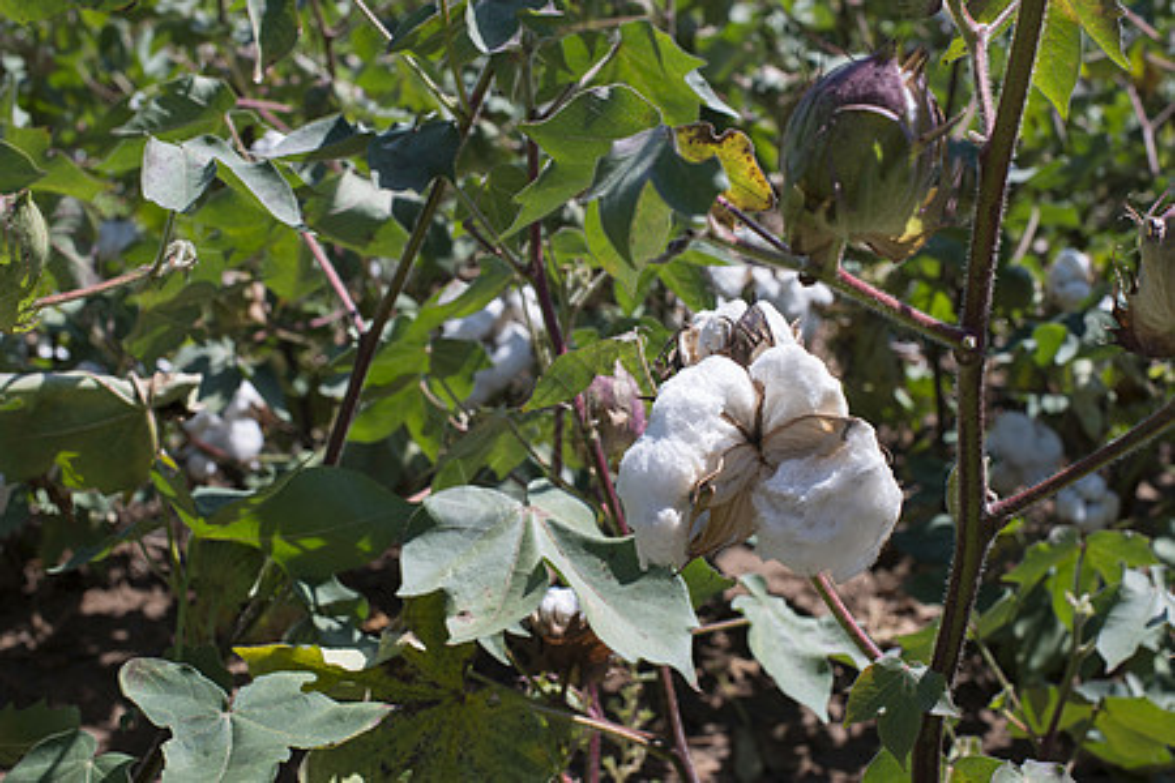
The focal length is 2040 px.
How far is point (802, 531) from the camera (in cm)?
46.6
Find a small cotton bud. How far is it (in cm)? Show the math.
Position in the image: (862, 160)
Edges: (831, 259), (894, 58)
Apparent size = sqrt((894 - 831)^2 + (259 - 58)^2) = 211 px
Actual size: about 4.9 cm
Depth = focal length * actual size / apparent size = 2040 * 4.9 / 211 = 47.4 cm
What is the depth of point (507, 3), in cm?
61.0
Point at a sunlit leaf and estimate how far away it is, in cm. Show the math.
Position in the image: (732, 163)
Edges: (682, 126), (774, 204)
Apparent size = sqrt((774 - 682)^2 + (204 - 126)^2) = 121 px
Actual size: about 3.0 cm
Depth = focal length * actual size / apparent size = 2040 * 3.0 / 121 = 50.6 cm
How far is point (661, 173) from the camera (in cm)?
47.2
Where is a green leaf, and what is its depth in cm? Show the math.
Position in the image: (518, 580)
Edges: (416, 536), (695, 622)
Apparent size = sqrt((695 - 416)^2 + (622 - 536)^2) = 292 px
Actual size: about 8.2 cm
Depth = focal length * actual size / apparent size = 2040 * 8.2 / 292 = 57.3 cm
